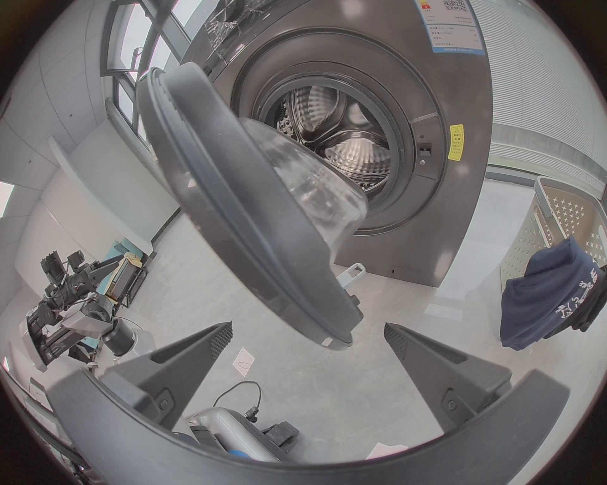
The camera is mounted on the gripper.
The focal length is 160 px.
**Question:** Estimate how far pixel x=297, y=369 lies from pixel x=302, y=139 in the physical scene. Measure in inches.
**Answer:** Roughly 34.4 inches.

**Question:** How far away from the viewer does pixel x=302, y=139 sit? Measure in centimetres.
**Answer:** Roughly 60.4 centimetres.

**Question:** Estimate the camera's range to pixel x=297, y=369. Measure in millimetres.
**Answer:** Roughly 486 millimetres.

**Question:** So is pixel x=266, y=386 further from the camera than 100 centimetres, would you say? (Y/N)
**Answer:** N.

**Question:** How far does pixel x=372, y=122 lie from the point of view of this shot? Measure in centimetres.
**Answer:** Roughly 41.1 centimetres.

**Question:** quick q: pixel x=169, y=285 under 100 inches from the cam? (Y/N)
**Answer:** Y.

